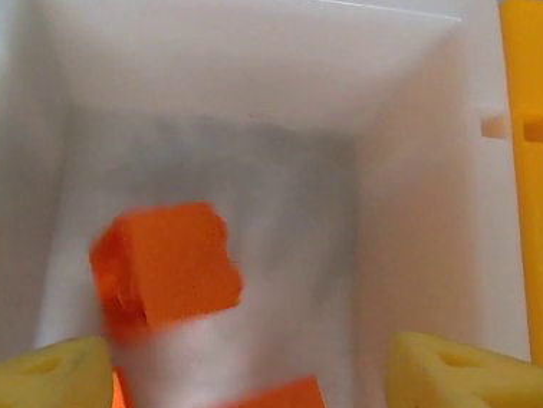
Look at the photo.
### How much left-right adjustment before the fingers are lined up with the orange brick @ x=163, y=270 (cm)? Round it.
left: 2

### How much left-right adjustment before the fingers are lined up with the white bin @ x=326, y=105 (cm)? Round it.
right: 3

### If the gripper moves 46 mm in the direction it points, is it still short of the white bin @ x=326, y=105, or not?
yes

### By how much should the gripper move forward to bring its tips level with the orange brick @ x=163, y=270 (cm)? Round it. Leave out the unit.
4

